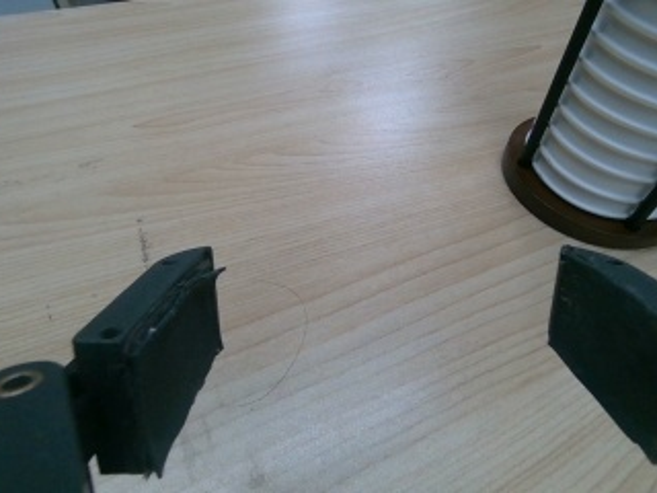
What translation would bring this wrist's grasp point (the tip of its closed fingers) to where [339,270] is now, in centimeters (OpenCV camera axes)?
(-0.7, 0.4, 10.3)

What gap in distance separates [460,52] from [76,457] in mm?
378

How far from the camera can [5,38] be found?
342 millimetres

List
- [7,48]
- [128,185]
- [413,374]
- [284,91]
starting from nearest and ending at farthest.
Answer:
[413,374] < [128,185] < [284,91] < [7,48]

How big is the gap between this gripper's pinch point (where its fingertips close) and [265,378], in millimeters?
91

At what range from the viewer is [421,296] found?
0.208m

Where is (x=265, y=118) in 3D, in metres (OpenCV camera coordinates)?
(-0.040, -0.083, 0.290)

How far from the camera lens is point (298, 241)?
22.7 cm

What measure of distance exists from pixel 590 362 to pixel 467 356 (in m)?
0.108

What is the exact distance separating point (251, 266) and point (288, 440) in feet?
0.273

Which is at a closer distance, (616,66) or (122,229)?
(616,66)

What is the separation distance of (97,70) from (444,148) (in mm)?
248

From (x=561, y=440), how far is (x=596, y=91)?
0.152 meters

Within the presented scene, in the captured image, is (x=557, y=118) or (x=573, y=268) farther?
(x=557, y=118)

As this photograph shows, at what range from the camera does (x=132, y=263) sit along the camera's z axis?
8.44 inches

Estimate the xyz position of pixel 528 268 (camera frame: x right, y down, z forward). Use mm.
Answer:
(101, 11, 221)

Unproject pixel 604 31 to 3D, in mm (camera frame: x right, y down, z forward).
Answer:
(119, -92, 187)

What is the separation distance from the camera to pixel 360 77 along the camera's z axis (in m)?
0.324

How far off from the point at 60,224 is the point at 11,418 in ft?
0.664

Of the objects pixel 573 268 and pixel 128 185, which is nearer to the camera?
pixel 573 268

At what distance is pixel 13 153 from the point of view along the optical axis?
0.856ft

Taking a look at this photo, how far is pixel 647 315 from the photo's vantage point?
0.069 m

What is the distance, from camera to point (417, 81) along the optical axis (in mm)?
325

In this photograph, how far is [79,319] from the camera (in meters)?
0.196

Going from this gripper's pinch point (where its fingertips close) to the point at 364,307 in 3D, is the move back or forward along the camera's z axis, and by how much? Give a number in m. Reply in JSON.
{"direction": "forward", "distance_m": 0.091}

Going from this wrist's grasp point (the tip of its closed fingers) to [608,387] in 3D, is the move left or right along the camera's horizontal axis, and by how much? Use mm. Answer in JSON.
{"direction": "right", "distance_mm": 39}

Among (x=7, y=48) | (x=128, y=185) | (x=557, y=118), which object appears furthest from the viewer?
(x=7, y=48)
